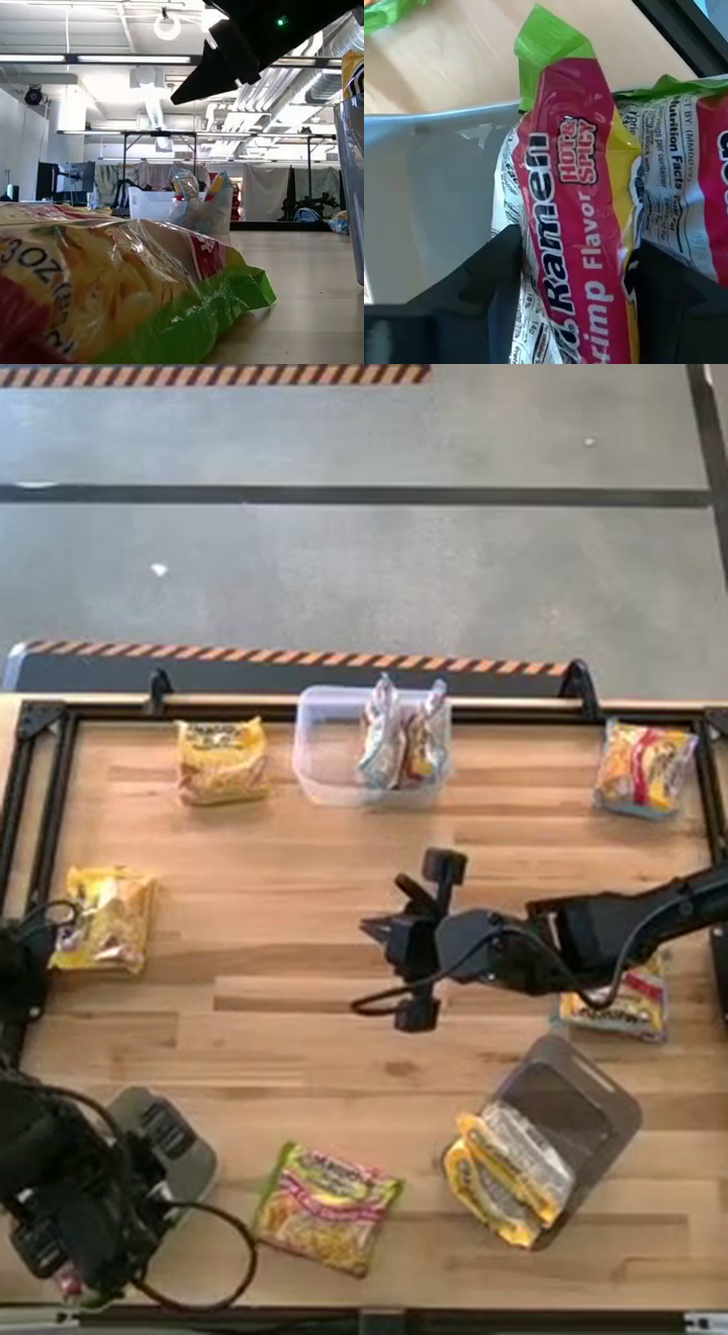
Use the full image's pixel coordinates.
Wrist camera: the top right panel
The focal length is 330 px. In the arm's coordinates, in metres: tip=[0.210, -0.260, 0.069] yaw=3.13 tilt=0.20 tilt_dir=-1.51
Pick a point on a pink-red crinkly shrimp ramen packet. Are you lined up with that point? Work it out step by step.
Pink-red crinkly shrimp ramen packet: at (572, 202)
Spot straight below the gripper: (568, 242)
Gap right in the image ≈ -0.001 m
Gap up in the image ≈ 0.020 m
Image right, in the arm's axes = (cos(yaw), sin(yaw)) = (cos(3.13), sin(3.13)) = (-1.000, 0.012)
Image up, in the arm's axes = (-sin(yaw), cos(yaw)) = (-0.012, -1.000)
Move = gap right * image right + gap up * image up = -0.001 * (-1.000, 0.012) + 0.020 * (-0.012, -1.000) = (0.001, -0.020) m
Target = tip + move = (0.210, -0.260) + (0.001, -0.020) = (0.211, -0.280) m
Distance to move = sqrt(0.001^2 + (-0.020)^2) = 0.02002 m
Lined up (within 0.02 m)? 0.02002 >= 0.02, so no
